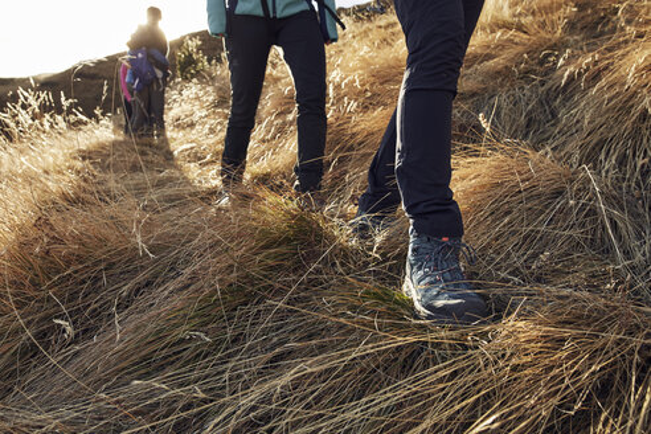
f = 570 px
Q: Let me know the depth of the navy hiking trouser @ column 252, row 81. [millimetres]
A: 2608 millimetres
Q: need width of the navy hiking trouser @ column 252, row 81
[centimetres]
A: 41.0 centimetres
